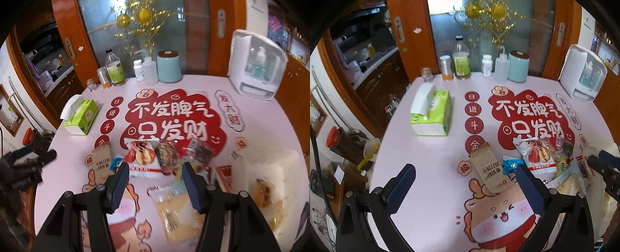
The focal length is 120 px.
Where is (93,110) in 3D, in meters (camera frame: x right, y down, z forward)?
(-0.241, -0.087, 0.411)

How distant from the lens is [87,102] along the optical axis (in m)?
0.389

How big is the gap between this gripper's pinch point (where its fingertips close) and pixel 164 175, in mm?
161

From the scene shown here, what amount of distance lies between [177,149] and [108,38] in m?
0.610

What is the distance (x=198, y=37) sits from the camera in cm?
40.4

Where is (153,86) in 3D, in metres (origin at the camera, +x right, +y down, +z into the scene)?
(-0.008, -0.211, 0.502)

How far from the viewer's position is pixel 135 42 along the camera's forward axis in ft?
1.483

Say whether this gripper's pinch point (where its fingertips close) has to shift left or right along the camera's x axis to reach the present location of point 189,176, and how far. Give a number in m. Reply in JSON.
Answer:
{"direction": "right", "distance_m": 0.030}

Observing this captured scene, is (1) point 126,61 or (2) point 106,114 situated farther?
(1) point 126,61

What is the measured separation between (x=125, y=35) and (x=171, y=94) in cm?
38.5

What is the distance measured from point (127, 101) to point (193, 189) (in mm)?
440

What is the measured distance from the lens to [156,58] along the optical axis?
0.450 meters

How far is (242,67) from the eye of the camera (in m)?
0.318

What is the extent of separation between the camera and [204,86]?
468 mm

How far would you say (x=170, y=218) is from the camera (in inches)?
7.40

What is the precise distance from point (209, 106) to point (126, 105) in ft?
1.031

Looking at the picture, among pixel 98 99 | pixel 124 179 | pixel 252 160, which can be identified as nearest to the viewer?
pixel 124 179

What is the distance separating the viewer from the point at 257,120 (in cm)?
32.8

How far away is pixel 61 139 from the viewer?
1.280ft

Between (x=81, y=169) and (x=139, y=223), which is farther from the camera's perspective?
(x=81, y=169)

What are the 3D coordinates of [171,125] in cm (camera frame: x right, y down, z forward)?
(5.1, -2.4, 36.0)

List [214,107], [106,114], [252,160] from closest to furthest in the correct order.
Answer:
[252,160] < [214,107] < [106,114]

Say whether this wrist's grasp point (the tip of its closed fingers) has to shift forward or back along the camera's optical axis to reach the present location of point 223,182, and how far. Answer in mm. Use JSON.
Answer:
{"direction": "forward", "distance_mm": 55}

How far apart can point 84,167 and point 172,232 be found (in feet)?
0.981

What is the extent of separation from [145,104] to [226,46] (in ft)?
1.638

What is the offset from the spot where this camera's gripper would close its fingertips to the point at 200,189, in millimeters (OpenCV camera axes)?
(33, 6, -51)

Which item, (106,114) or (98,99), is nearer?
(106,114)
